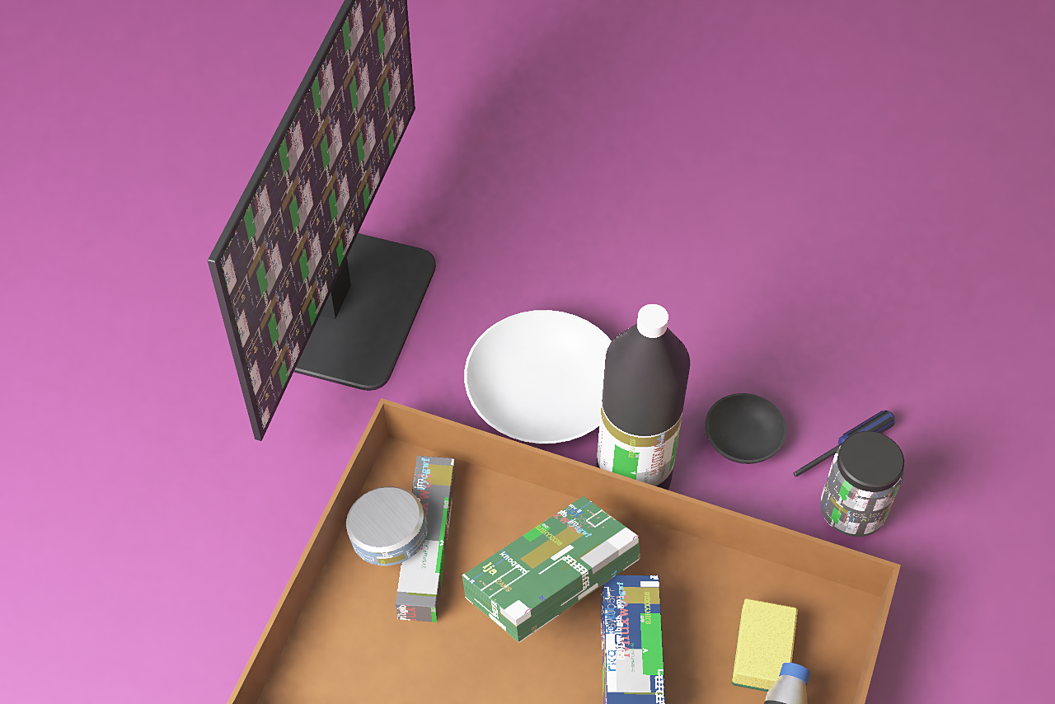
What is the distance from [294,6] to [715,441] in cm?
92.0

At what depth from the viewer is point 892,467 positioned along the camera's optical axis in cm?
167.3

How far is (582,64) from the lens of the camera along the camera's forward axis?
85.51 inches

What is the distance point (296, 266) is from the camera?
5.513ft

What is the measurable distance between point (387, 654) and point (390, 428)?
27.2 centimetres

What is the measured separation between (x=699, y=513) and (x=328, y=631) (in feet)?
1.389

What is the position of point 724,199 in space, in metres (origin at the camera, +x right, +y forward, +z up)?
(0.258, 2.034, 0.199)

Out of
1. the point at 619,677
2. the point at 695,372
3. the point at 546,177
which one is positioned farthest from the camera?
the point at 546,177

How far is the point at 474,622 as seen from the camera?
5.542 feet

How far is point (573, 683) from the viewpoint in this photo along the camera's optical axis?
5.413 ft

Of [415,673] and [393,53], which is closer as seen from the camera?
[415,673]

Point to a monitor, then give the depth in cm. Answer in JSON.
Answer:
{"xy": [321, 222], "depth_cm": 172.7}

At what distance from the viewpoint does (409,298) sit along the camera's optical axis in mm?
1928

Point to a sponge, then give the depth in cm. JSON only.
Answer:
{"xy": [763, 644], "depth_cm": 164.1}

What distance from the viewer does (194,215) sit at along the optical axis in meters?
2.014

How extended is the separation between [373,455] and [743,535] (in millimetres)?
430

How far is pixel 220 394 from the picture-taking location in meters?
1.858

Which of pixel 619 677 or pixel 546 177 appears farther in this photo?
pixel 546 177

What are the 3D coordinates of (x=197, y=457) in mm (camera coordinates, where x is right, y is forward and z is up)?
(-384, 1809, -122)
